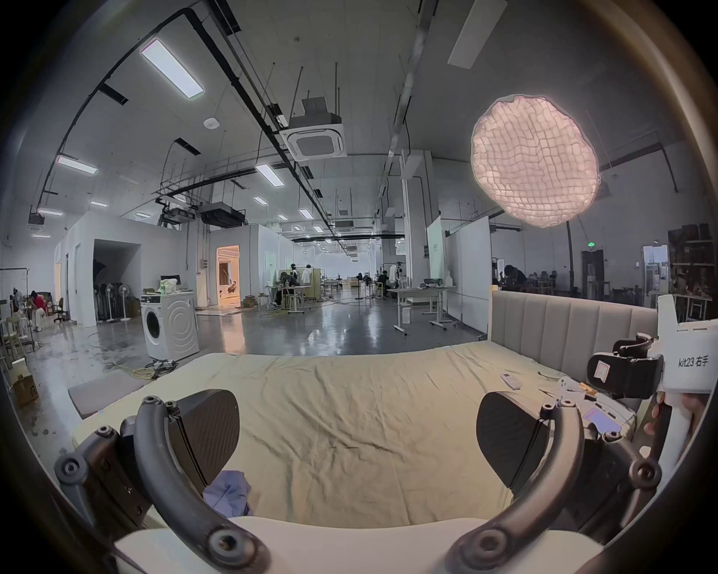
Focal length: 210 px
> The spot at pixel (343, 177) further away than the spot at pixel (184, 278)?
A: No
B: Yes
B
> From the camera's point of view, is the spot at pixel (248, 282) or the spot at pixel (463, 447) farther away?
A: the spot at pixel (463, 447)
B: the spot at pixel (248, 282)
B
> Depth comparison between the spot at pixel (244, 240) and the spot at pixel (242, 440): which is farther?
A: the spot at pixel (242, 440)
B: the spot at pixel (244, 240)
B
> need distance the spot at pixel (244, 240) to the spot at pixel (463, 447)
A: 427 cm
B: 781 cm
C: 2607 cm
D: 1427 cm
B
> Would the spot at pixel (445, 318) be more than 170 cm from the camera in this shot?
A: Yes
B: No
A
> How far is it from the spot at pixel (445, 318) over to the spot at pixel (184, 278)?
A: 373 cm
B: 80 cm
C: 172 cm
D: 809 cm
D
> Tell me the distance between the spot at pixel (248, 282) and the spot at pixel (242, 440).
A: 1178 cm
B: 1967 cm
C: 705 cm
C
